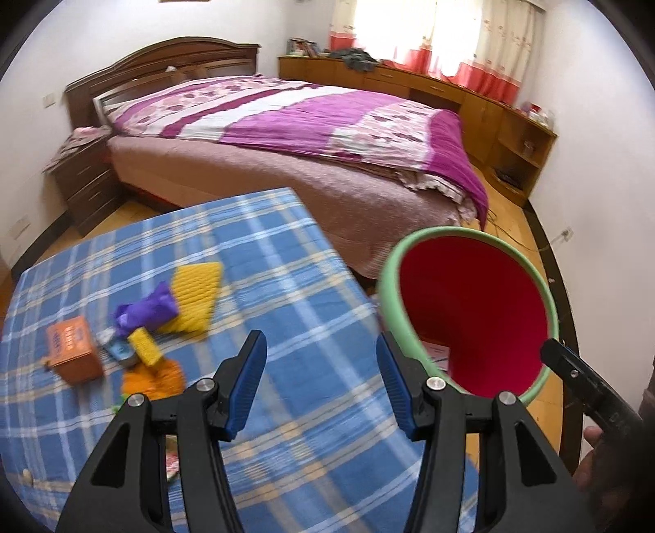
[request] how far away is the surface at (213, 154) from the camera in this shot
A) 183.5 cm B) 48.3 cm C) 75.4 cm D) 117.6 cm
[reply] C) 75.4 cm
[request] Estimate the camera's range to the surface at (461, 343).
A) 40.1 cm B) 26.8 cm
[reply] A) 40.1 cm
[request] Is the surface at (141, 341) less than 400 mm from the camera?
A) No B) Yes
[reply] B) Yes
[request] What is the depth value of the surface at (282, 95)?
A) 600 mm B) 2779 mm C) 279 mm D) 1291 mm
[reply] D) 1291 mm
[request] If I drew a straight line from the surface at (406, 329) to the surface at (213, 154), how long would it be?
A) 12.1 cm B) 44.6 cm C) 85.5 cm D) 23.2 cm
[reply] C) 85.5 cm
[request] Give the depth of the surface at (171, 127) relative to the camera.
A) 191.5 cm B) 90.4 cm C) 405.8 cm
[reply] B) 90.4 cm
